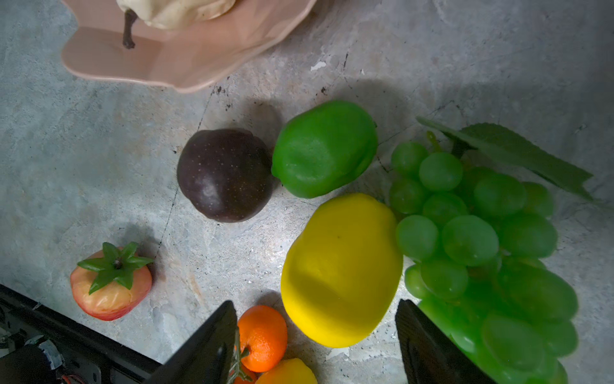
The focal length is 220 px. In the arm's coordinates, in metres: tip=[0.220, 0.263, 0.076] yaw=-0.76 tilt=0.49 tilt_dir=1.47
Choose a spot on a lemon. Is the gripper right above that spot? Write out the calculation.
Lemon: at (342, 266)
Spot straight below the gripper: (321, 296)
Offset right in the image ≈ 0.010 m
Offset up in the image ≈ 0.015 m
Image right, in the arm's axes = (cos(yaw), sin(yaw)) = (cos(-0.76), sin(-0.76)) = (0.725, -0.689)
Image up, in the arm's axes = (-sin(yaw), cos(yaw)) = (0.689, 0.725)
Move = offset right × image right + offset up × image up = 0.010 × (0.725, -0.689) + 0.015 × (0.689, 0.725) = (0.018, 0.004) m
Goal = tip + move = (0.220, 0.263) + (0.018, 0.004) = (0.238, 0.267) m
Length of the move = √(0.018² + 0.004²) = 0.018 m
Lined up (within 0.02 m)? 0.018 < 0.02, so yes
